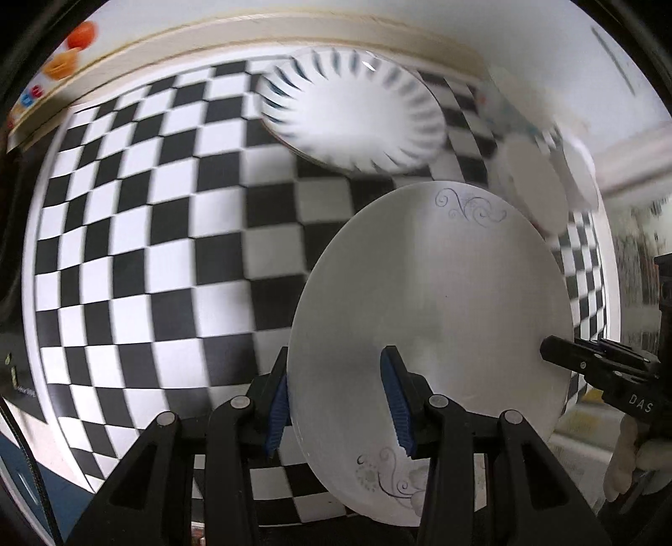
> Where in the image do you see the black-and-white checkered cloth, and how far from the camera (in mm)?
(147, 251), 192 mm
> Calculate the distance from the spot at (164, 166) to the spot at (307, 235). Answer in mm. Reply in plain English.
Going straight from the spot at (164, 166) to the spot at (307, 235) covers 175 mm.
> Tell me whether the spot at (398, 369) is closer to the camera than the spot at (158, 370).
Yes
